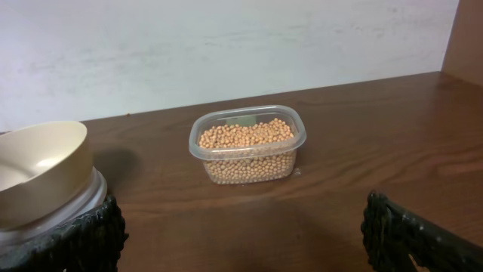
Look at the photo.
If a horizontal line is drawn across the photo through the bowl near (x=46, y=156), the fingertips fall below it.
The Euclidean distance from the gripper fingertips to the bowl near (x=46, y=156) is 16.0 in.
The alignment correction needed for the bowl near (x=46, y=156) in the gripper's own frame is 11.8 in to the left and 4.5 in down.
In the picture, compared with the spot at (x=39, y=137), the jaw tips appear lower.
